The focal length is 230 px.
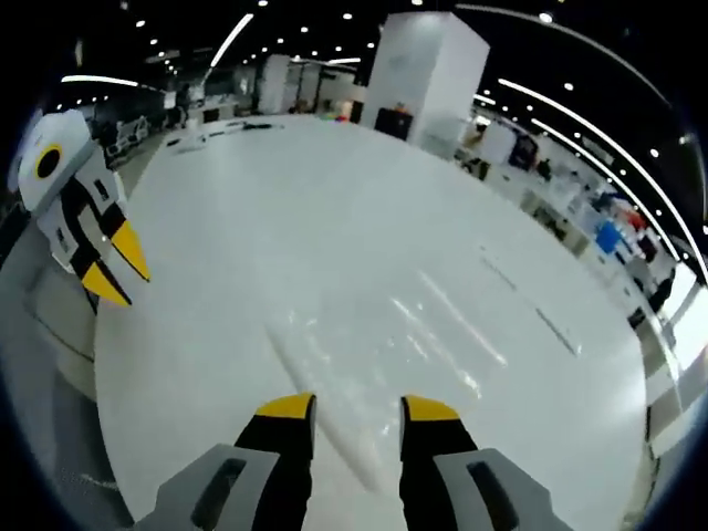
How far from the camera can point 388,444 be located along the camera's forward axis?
15.4 cm

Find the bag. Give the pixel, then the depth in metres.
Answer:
[376, 343], 0.221 metres

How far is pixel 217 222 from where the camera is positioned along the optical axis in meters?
0.30

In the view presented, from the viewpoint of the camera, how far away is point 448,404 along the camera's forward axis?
0.608 ft

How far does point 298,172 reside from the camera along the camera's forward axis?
48.0 cm

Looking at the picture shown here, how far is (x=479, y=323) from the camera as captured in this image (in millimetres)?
265

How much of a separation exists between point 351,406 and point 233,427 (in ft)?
0.32

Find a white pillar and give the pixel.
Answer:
(426, 72)

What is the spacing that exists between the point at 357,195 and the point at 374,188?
2.58 inches

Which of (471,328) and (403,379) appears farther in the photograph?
(471,328)

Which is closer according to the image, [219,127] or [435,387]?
[435,387]

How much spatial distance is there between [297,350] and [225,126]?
1.25 metres

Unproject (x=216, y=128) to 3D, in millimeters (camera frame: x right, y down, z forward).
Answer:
(-687, -761, 831)

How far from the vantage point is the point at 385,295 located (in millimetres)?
267

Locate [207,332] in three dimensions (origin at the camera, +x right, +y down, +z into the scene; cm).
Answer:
(-13.9, 4.8, 18.8)

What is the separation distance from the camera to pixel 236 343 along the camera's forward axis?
0.621 feet

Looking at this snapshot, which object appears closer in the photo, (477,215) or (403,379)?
(403,379)

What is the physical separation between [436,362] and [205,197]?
0.45m

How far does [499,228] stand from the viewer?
514 mm
